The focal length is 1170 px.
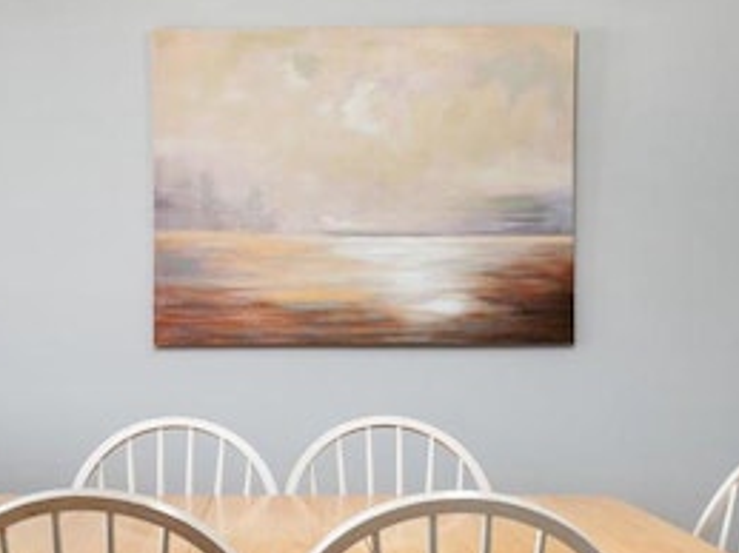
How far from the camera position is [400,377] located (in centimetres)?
333

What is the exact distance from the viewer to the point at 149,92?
333 cm

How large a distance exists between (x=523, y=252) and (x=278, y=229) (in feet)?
2.28

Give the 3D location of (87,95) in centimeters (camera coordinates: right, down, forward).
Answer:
(-81, -52, 333)

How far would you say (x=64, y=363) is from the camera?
328 centimetres

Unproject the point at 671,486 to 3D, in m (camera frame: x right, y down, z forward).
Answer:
(0.86, 0.60, 3.39)

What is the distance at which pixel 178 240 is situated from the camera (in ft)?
10.8

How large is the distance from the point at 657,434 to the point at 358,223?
1.05m

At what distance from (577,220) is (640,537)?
143 centimetres

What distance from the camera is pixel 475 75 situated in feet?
11.1

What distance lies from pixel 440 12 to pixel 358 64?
29 cm

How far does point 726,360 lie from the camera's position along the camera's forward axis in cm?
342

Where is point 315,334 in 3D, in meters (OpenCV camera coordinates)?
(-0.16, 0.17, 3.29)

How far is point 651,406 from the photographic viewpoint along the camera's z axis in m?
3.40

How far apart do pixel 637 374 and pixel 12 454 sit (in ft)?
5.92

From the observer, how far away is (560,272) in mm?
3362

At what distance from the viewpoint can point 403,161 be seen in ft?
11.0

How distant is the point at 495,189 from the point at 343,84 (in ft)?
1.70
